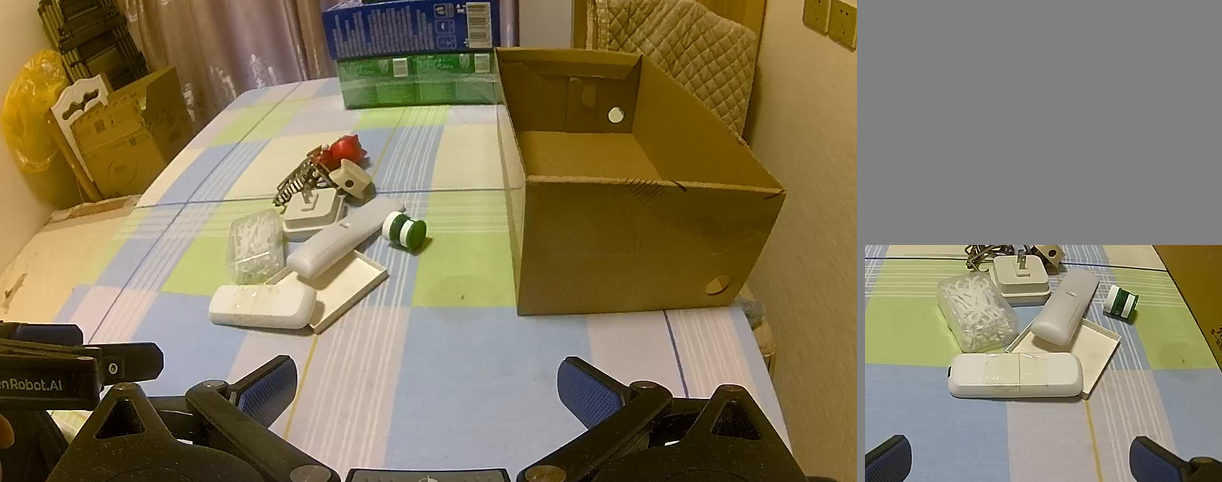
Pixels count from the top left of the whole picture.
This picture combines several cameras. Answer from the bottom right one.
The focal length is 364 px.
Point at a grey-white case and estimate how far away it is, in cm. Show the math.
Position in the image: (1067, 308)
Opposite edges: (1050, 297), (1084, 314)
Apparent size = √((1084 - 1050)² + (314 - 297)²) = 38 px
Actual size ≈ 3.9 cm
Depth = focal length · actual size / apparent size = 364 · 3.9 / 38 = 37.4 cm
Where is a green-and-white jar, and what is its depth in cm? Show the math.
Position in the image: (1121, 303)
Opposite edges: (1106, 298), (1134, 310)
Apparent size = √((1134 - 1106)² + (310 - 298)²) = 30 px
Actual size ≈ 3.4 cm
Depth = focal length · actual size / apparent size = 364 · 3.4 / 30 = 41.3 cm
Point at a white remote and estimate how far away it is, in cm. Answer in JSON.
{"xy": [1016, 376], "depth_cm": 30.4}
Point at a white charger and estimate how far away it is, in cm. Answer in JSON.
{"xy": [1022, 279], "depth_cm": 38.3}
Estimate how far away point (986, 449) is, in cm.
28.0
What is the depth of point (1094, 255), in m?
0.48
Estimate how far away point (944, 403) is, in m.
0.30
